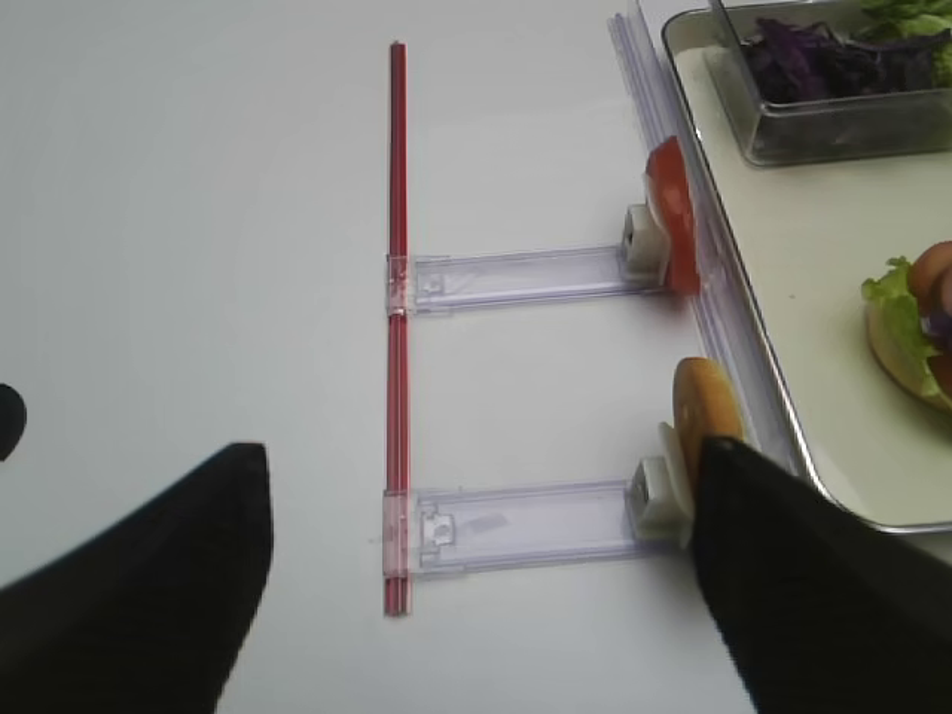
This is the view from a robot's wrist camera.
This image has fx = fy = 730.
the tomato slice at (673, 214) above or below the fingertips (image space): above
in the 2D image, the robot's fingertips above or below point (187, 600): above
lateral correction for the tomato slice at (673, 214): right
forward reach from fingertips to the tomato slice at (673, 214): 0.248 metres
